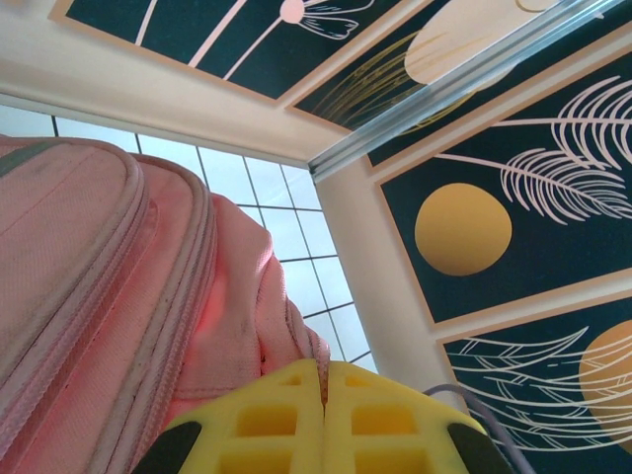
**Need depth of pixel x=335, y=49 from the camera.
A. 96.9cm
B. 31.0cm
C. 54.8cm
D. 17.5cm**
C

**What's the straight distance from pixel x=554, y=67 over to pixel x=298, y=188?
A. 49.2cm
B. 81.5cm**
A

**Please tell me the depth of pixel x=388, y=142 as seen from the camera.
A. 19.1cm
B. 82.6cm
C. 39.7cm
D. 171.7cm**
B

